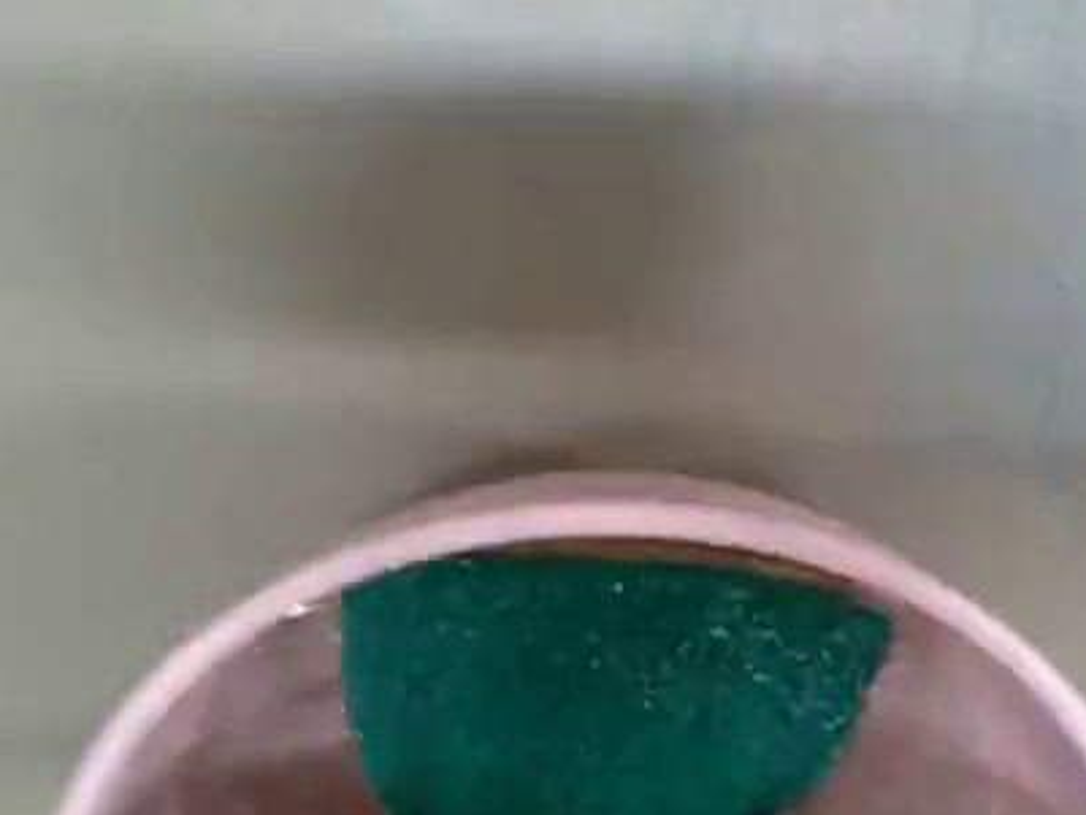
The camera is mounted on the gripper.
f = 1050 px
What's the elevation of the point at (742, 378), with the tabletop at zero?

roughly 0.0 in

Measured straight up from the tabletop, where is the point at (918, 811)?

roughly 0.8 in

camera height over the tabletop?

roughly 5.9 in

